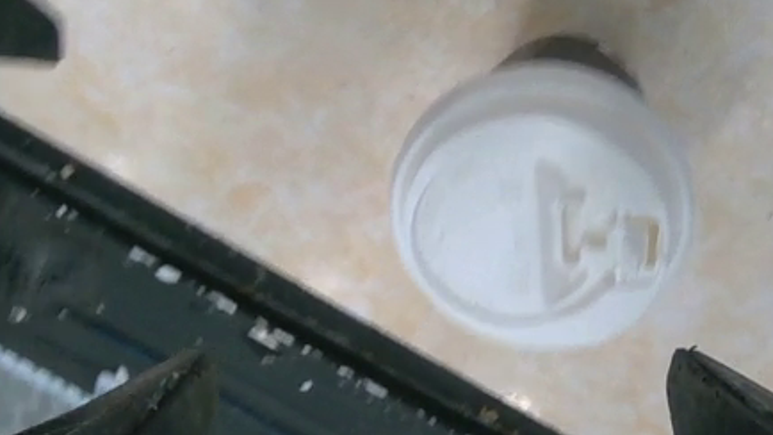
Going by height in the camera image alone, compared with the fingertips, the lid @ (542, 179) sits higher.
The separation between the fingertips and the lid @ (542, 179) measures 3.1in.
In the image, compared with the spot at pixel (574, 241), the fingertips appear lower.
